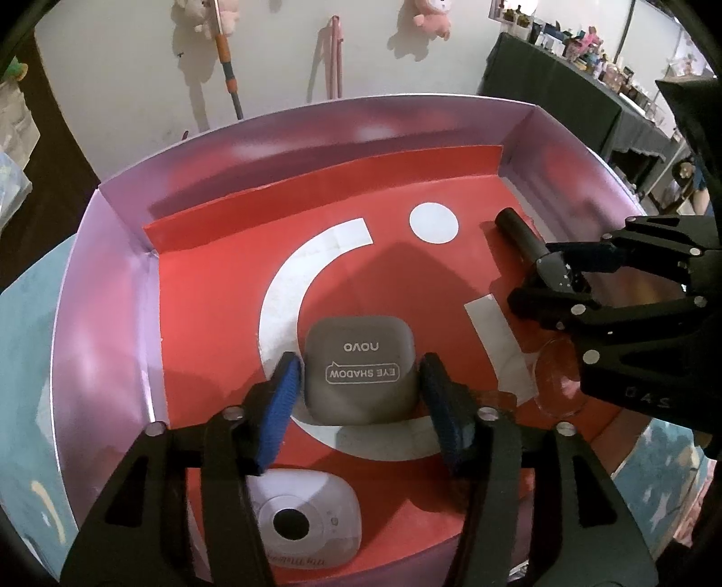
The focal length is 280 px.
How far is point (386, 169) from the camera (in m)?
0.165
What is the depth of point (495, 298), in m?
0.148
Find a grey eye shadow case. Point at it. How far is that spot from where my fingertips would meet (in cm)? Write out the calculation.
Where the fingertips would meet: pixel (358, 360), depth: about 13.1 cm
Grey eye shadow case: pixel (359, 361), depth: about 11.1 cm
Forward = object depth - fingertip depth = 11.1 - 13.1 = -2.0 cm
Right of the fingertips: about 0.1 cm
Down from the fingertips: about -0.5 cm
Distance = sqrt(forward^2 + right^2 + down^2) = sqrt((-2.0)^2 + 0.1^2 + (-0.5)^2) = 2.1 cm
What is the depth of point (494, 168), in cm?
18.6
